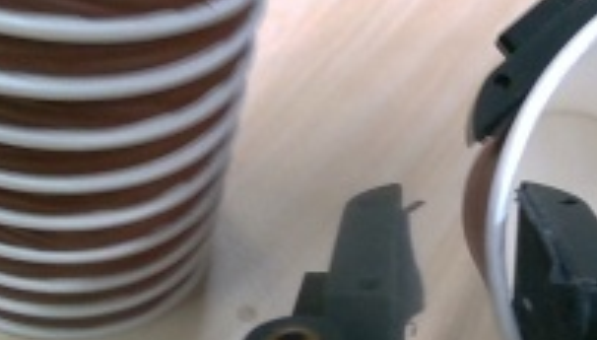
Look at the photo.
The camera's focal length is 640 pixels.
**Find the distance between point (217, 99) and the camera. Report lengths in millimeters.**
156 mm

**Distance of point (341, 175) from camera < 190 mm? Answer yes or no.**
no

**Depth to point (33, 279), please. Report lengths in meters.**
0.178 m

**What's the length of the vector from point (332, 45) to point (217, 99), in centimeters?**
18.1 cm

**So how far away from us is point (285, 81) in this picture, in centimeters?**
30.2 cm

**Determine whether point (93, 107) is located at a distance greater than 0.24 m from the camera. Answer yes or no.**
no

